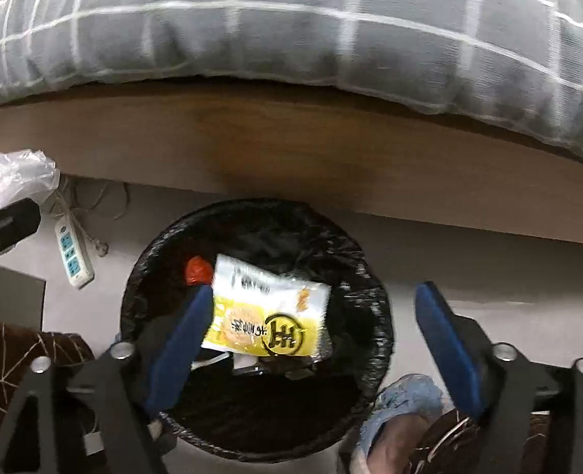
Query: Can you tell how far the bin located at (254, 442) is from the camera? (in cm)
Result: 28.3
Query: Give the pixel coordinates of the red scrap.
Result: (196, 269)
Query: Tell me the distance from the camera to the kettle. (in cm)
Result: not in frame
